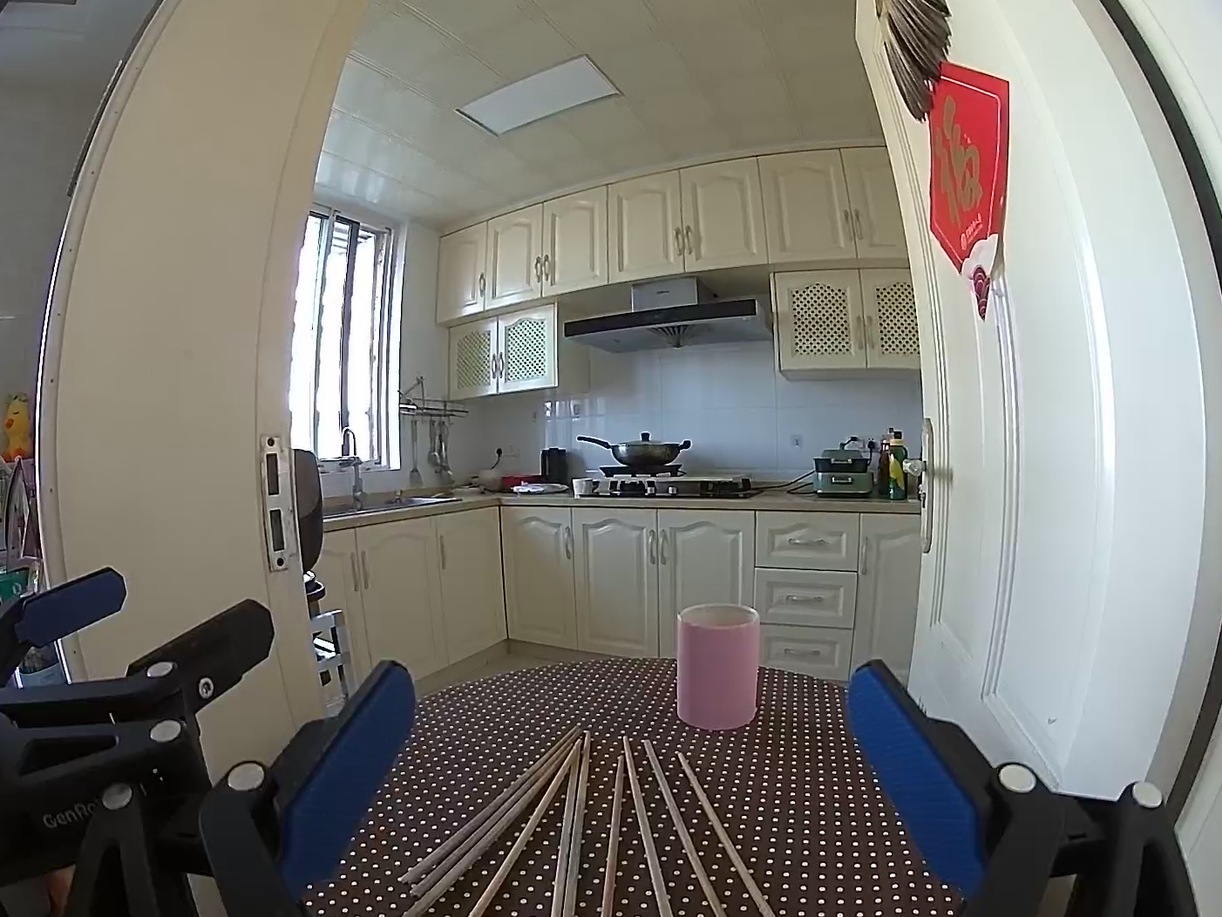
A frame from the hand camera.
Suppose the wooden chopstick located at x=648, y=841 and the pink cup located at x=720, y=636 traded spots. Would the wooden chopstick located at x=648, y=841 then be farther from the camera than the pink cup located at x=720, y=636?
1. yes
2. no
1
Which way should I push the red paper sign located at x=967, y=117 to get it farther from the wooden chopstick located at x=648, y=841: left or right, from the camera's view?
1. right
2. left
1
For a person standing opposite the camera and facing it, which side of the pink cup located at x=720, y=636 is the red paper sign located at x=967, y=117 on from their point of view, left or right?
1. left
2. right
1
